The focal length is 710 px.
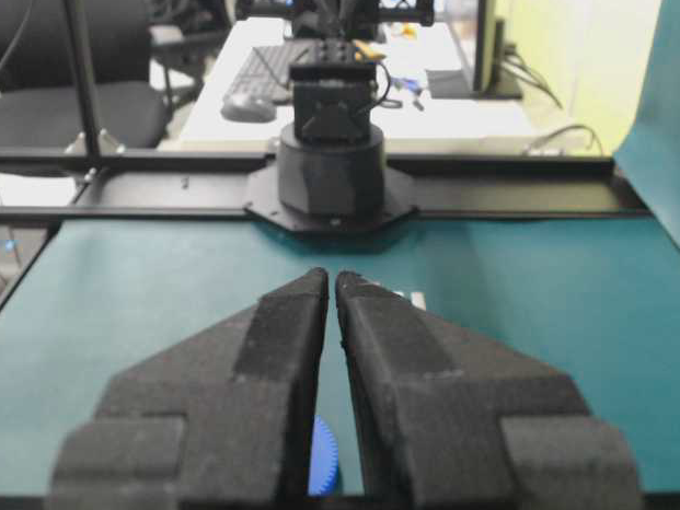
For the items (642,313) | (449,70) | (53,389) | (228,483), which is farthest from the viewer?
(449,70)

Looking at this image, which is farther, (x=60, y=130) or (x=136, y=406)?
(x=60, y=130)

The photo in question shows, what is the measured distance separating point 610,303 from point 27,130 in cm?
151.4

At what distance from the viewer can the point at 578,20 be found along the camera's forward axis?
1.23 metres

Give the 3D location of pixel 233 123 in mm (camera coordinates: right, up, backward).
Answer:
(-165, 204, -1106)

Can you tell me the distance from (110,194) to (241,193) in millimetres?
153

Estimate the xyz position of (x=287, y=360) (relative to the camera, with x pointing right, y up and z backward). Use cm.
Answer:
(-0.7, -1.5, -10.1)

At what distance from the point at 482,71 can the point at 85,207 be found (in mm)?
727

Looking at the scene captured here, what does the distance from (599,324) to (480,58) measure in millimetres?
710

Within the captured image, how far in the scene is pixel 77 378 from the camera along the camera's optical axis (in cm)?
53.5

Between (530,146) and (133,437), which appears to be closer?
(133,437)

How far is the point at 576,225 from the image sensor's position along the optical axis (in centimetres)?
77.7

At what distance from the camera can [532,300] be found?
644 millimetres

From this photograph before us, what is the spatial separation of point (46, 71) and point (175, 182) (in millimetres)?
1345

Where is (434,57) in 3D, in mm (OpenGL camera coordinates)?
(190, 398, -1442)

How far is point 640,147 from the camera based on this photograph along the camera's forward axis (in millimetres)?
810

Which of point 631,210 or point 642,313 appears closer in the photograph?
point 642,313

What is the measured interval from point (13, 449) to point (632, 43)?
0.99 m

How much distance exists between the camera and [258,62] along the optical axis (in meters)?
1.39

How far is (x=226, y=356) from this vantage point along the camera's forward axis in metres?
0.10

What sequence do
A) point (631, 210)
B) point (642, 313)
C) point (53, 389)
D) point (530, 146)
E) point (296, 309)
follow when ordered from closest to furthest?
point (296, 309) → point (53, 389) → point (642, 313) → point (631, 210) → point (530, 146)

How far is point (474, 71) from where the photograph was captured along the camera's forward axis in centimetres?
122.1

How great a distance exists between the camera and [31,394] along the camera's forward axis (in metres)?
0.52
